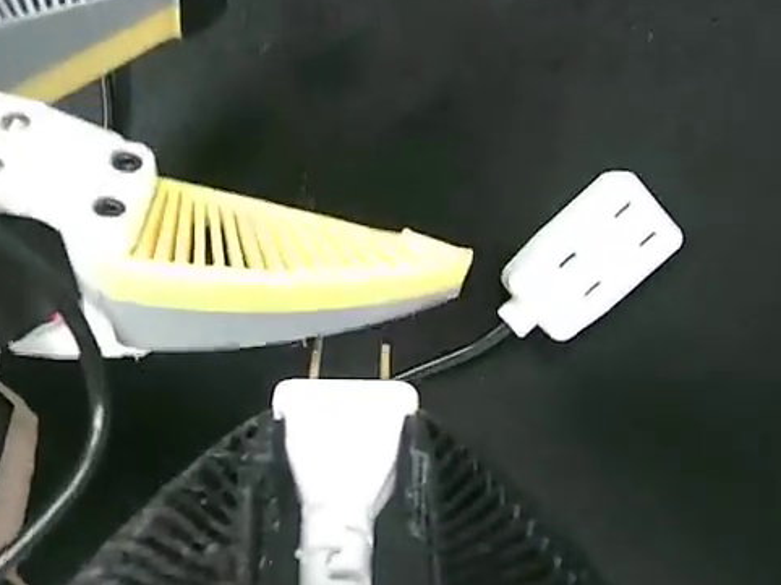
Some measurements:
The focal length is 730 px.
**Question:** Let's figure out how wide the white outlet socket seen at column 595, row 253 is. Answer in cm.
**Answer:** 3.3 centimeters

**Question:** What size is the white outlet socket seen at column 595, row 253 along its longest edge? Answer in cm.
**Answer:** 5.8 centimeters

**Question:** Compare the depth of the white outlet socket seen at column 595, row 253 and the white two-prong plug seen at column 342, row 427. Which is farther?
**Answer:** the white outlet socket

